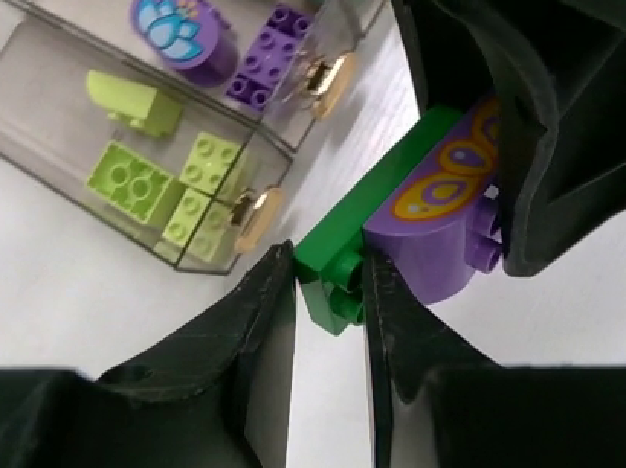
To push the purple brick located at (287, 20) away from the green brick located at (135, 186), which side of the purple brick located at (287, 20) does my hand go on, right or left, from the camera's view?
left
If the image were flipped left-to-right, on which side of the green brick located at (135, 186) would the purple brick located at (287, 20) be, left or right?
left
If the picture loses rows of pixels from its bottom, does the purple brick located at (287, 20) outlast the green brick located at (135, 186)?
yes
